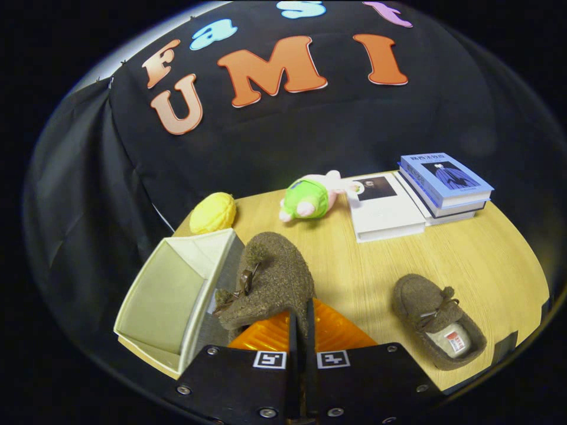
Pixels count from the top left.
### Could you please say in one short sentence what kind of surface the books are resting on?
The books are resting on a light wooden table.

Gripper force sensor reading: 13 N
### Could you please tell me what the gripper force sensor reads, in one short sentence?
The gripper force sensor reads 13 N.

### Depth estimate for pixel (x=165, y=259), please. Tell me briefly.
Pixel (x=165, y=259) sits about 345 millimeters away.

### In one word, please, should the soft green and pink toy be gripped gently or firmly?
Gently

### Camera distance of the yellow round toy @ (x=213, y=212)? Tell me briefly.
Around 573 millimeters.

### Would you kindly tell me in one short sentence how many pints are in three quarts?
There are six pints in three quarts.

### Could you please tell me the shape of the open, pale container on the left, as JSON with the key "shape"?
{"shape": "rectangular"}

